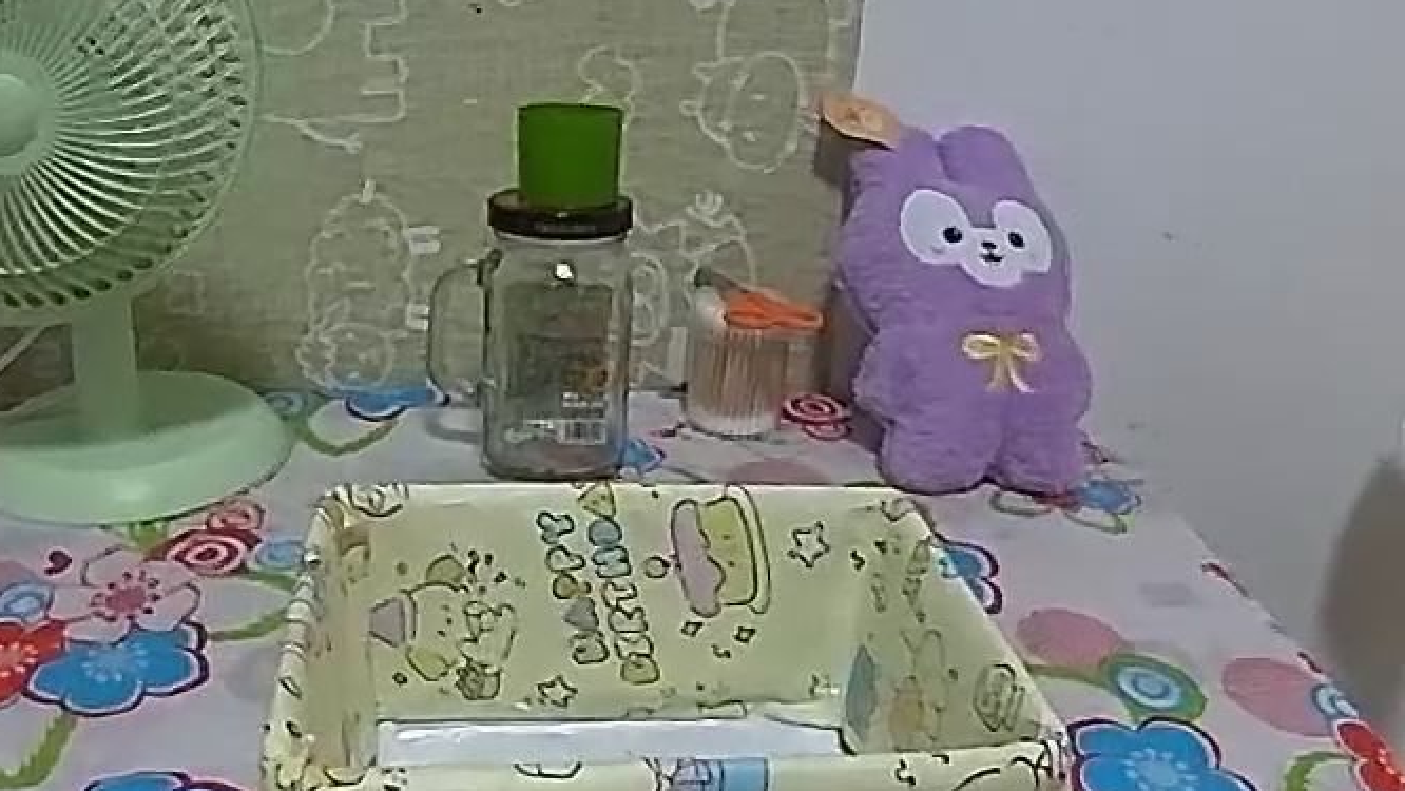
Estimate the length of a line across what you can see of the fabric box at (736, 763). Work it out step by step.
Physical size: about 19.1 cm
Opposite edges: (262, 753), (1061, 770)
Size in the image = sqrt((1061 - 262)^2 + (770 - 753)^2) = 799 px
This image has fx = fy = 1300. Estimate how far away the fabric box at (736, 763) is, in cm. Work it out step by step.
Depth = focal length * physical size / size in the image = 1300 * 19.1 / 799 = 31.1 cm
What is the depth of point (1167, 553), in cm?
61.4
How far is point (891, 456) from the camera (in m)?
0.68
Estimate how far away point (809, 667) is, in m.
0.45
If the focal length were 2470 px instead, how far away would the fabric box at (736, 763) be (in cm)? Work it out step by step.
Depth = focal length * physical size / size in the image = 2470 * 19.1 / 799 = 59.0 cm
